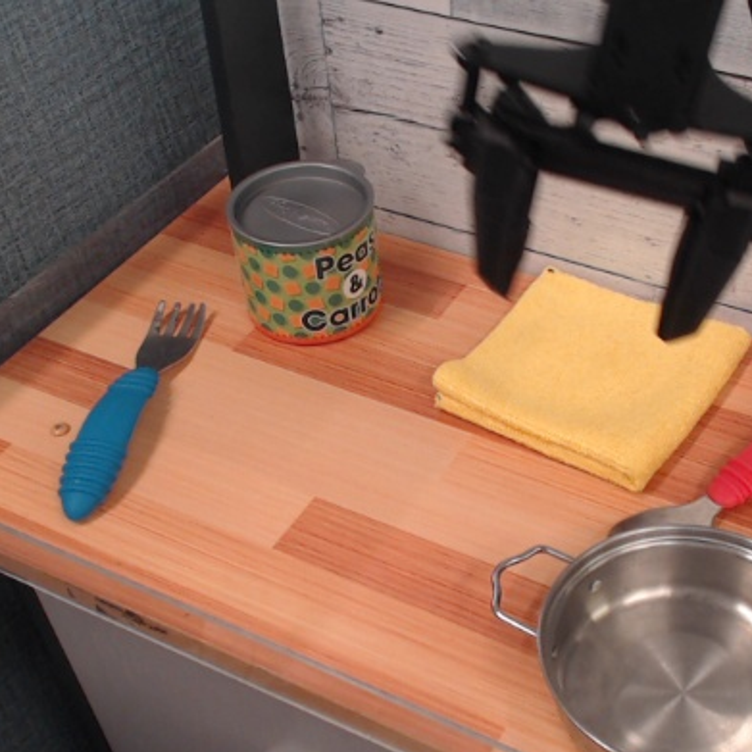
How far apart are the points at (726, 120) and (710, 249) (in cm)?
3.5
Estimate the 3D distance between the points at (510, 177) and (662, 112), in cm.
4.6
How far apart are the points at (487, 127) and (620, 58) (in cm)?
4.1
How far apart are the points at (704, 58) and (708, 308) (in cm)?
7.3
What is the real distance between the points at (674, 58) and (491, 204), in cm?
6.6
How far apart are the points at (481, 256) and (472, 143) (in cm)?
3.3
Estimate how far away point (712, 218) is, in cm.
32.0
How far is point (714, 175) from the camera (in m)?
0.328
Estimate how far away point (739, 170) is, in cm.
31.9
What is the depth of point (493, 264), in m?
0.348
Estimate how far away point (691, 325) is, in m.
0.345
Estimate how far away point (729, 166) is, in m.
0.333
